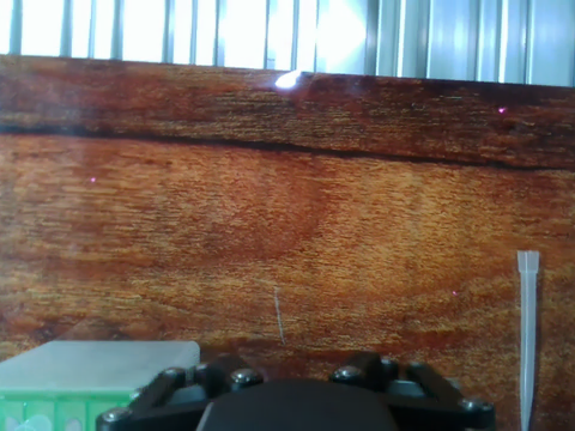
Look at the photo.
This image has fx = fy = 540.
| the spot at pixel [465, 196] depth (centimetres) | 42.3 |
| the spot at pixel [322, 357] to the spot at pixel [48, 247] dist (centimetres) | 23.2 |
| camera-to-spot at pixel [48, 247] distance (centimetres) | 43.3 |
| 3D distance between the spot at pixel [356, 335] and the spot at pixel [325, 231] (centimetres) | 8.6 |
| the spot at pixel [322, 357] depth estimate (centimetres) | 42.7 |
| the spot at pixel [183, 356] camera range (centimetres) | 38.9 |
